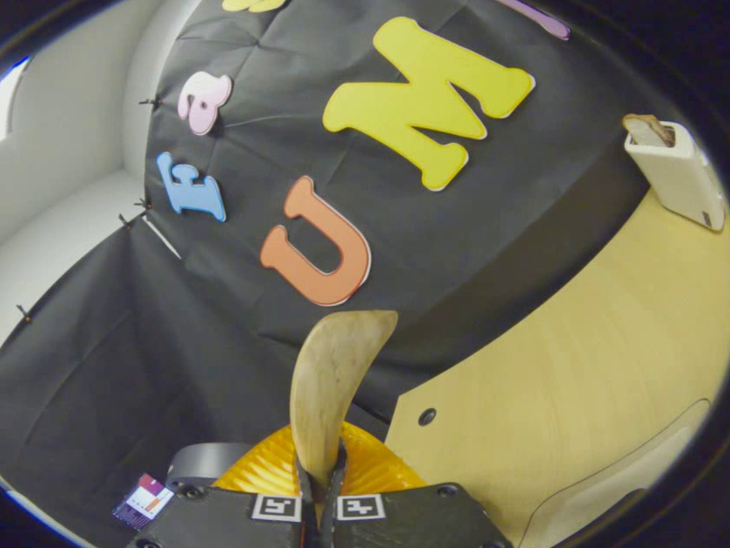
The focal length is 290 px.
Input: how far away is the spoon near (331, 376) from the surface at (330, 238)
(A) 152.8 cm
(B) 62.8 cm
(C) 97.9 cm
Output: B
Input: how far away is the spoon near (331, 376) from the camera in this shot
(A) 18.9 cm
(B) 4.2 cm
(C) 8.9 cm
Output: C
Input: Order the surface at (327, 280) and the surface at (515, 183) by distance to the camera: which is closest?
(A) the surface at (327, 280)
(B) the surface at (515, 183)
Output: B
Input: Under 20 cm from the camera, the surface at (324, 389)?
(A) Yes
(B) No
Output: A
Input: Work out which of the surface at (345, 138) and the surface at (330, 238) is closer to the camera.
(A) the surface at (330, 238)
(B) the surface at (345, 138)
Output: B
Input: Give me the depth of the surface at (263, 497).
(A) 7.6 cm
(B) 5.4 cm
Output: B
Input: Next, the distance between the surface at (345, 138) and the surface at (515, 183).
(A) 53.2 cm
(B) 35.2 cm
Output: B
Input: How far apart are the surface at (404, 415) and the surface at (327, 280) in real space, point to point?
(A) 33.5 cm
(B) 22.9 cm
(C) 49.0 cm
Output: C
